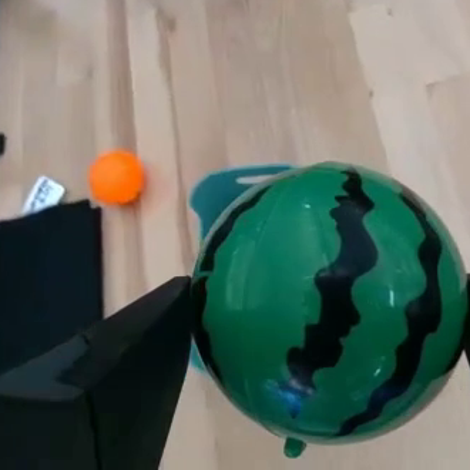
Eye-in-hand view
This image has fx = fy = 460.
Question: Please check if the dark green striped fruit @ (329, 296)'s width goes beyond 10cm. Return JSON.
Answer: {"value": false}

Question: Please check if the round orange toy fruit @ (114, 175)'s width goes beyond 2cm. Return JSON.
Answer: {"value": true}

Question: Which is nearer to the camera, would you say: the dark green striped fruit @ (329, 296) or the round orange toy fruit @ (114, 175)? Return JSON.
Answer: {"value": "dark green striped fruit"}

